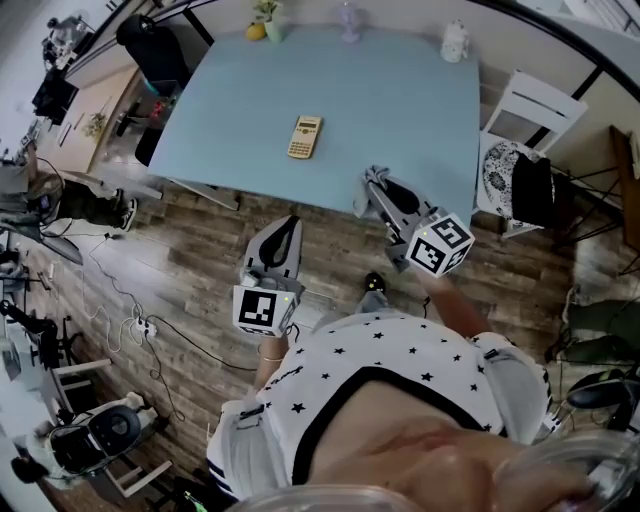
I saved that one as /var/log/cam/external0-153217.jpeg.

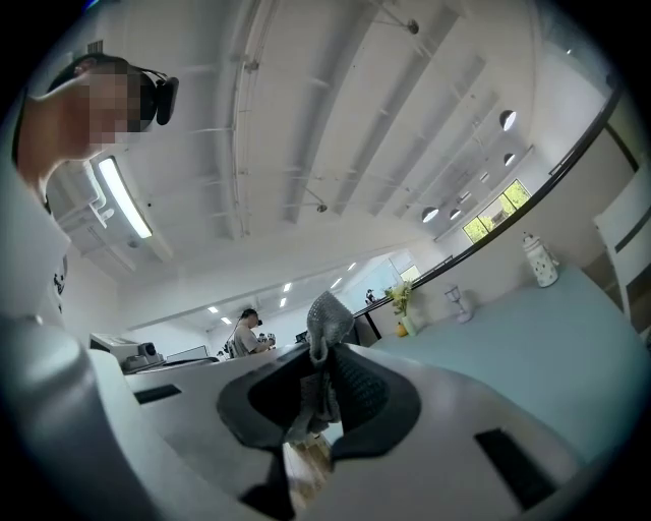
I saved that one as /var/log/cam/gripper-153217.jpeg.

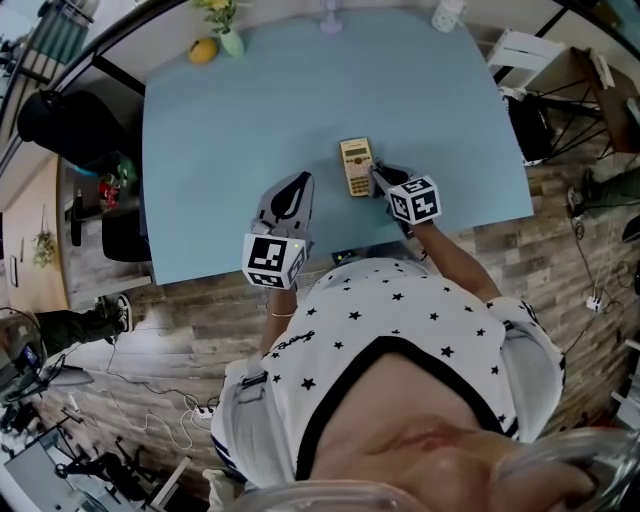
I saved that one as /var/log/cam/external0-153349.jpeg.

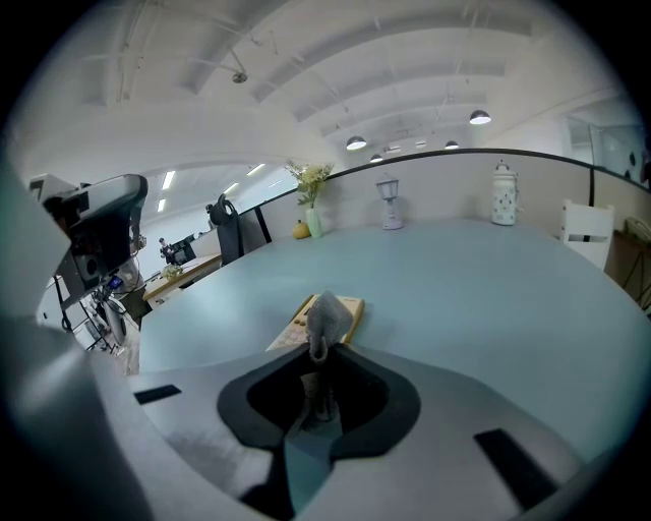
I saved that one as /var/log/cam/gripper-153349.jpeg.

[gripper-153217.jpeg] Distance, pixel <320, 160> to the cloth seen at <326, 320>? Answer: 10.1 feet
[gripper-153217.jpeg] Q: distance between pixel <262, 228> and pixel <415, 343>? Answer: 11.6 feet
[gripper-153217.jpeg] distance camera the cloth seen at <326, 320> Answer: 0.3 feet
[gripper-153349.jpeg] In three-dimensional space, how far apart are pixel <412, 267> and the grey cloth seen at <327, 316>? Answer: 0.7 feet
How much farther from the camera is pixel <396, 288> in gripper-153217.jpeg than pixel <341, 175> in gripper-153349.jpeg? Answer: 0.8 feet
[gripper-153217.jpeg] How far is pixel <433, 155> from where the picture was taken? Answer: 10.8 feet
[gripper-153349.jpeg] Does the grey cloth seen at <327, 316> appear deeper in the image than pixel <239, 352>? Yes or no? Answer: no
